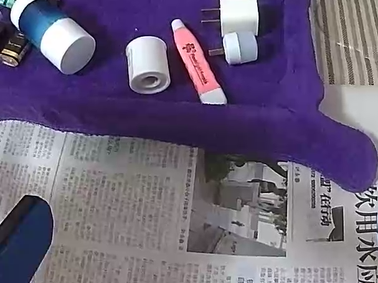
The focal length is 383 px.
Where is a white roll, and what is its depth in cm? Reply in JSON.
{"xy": [149, 63], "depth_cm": 25.7}
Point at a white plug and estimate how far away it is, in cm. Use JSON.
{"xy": [238, 13], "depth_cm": 28.0}
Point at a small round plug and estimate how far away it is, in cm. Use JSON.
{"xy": [240, 48], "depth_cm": 26.8}
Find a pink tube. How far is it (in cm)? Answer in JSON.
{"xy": [197, 62], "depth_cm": 27.3}
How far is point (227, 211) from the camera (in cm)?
23.1
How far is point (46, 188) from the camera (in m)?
0.242
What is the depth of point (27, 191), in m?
0.241
